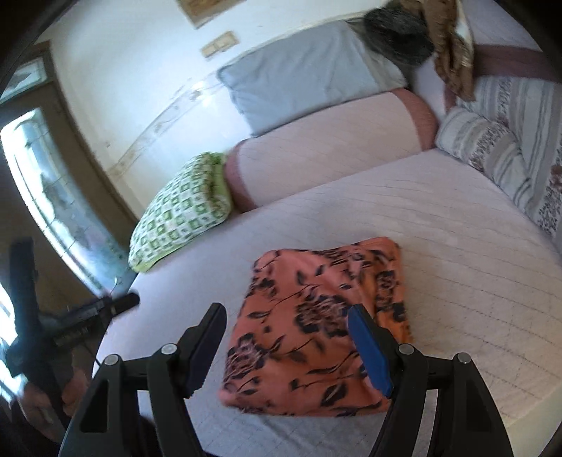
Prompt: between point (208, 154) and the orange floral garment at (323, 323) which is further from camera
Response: Point (208, 154).

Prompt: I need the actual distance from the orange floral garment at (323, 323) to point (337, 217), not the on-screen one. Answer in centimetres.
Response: 31.9 centimetres.

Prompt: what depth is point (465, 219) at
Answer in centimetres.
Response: 30.0 centimetres.

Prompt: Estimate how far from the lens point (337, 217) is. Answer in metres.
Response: 0.499 metres.

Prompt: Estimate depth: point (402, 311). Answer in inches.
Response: 8.2 inches.

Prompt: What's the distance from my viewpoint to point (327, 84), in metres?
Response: 0.617 metres.

